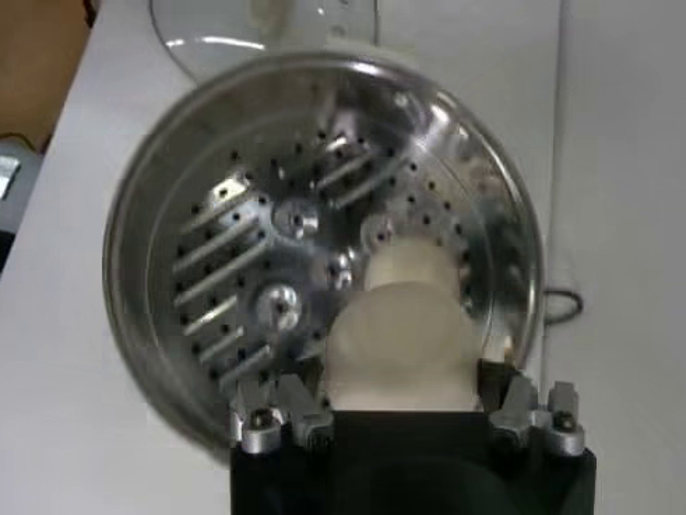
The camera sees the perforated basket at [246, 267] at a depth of 14.7 in.
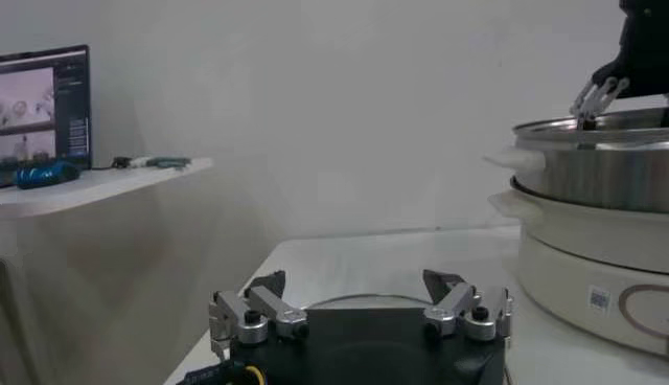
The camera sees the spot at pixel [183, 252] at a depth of 33.3 in.
